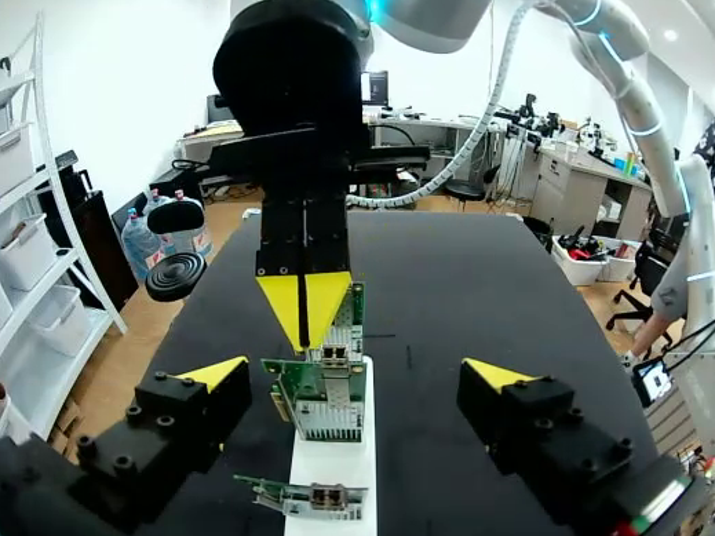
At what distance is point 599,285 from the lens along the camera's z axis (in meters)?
1.527

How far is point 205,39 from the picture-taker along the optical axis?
210.6cm

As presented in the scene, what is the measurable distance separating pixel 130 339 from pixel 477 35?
3.778 metres

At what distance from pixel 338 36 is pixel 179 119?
3.002 metres

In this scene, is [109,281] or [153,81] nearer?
[109,281]

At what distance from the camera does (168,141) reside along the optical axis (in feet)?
6.787

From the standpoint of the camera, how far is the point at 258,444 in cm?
24.8

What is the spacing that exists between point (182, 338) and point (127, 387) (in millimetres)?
1158

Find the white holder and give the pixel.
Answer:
(334,471)

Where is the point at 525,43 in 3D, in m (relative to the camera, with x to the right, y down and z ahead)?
(1.770, -2.305, 1.936)

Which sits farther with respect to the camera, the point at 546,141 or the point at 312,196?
the point at 546,141

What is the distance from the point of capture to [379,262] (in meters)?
0.510

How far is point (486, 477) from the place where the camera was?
0.211 m

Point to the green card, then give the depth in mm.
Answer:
[317,394], 189 mm

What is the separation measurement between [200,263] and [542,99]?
3.399m

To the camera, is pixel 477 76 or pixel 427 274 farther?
pixel 477 76

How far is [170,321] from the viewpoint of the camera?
1374mm

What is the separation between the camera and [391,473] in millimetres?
227

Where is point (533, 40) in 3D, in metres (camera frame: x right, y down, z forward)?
(1.872, -2.350, 1.888)
